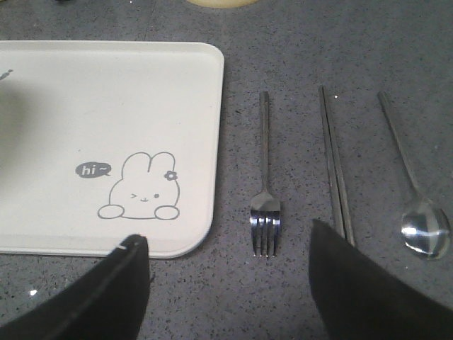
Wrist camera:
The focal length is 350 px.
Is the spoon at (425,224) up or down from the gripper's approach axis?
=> down
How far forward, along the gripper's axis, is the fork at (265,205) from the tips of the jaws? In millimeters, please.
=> 153
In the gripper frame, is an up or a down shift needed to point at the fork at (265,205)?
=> down
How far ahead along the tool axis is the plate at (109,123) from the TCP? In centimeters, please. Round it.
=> 24
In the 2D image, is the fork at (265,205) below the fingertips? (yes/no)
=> No.
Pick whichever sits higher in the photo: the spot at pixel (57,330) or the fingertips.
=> The fingertips.
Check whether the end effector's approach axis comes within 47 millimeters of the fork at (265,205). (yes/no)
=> No.
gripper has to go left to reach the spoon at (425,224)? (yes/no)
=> No.
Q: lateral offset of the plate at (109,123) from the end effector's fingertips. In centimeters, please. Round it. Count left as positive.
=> 12
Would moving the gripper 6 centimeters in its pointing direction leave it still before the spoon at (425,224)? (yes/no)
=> Yes.
